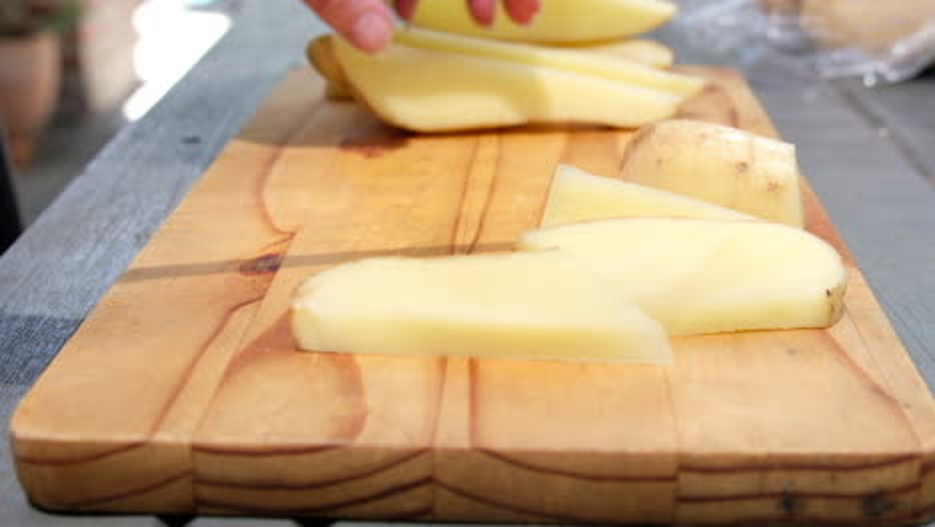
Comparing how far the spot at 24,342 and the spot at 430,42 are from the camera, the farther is the spot at 430,42.
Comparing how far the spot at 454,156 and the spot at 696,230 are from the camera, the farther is the spot at 454,156.
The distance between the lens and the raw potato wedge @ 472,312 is 0.46 meters.
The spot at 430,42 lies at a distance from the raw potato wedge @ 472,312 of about 0.21 meters.
